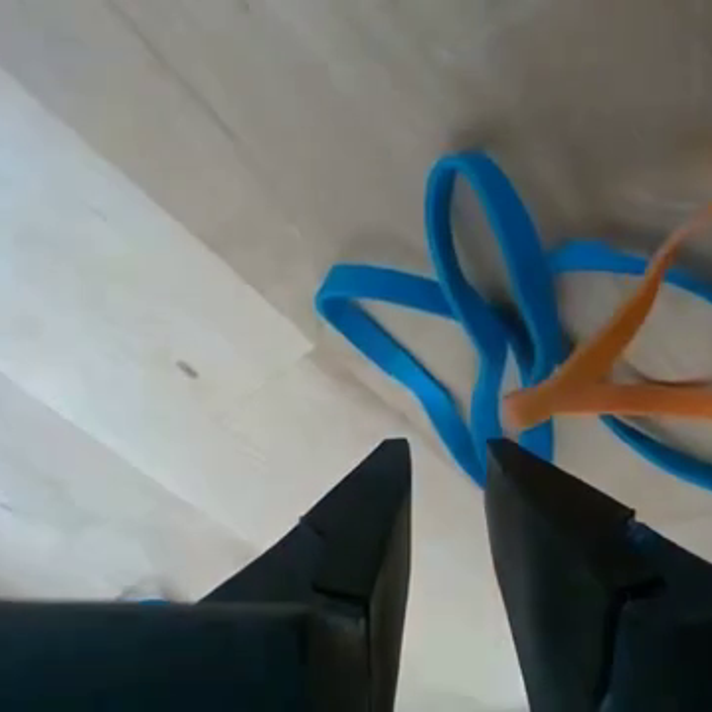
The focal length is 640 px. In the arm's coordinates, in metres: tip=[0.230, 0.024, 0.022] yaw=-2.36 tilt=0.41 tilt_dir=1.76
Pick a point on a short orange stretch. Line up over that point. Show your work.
Short orange stretch: pixel (578, 392)
Spot straight below the gripper: (479, 374)
Offset right in the image ≈ 0.018 m
Offset up in the image ≈ 0.006 m (measured in the arm's xy plane; from this camera angle, the point appears below the landing spot)
Image right, in the arm's axes = (cos(yaw), sin(yaw)) = (cos(-2.36), sin(-2.36)) = (-0.710, -0.704)
Image up, in the arm's axes = (-sin(yaw), cos(yaw)) = (0.704, -0.710)
Move = offset right × image right + offset up × image up = 0.018 × (-0.710, -0.704) + 0.006 × (0.704, -0.710) = (-0.009, -0.017) m
New position = tip + move = (0.230, 0.024) + (-0.009, -0.017) = (0.221, 0.007) m
Length of the move = √((-0.009)² + (-0.017)²) = 0.019 m
Already lined up (within 0.02 m)? 0.019 < 0.02, so yes
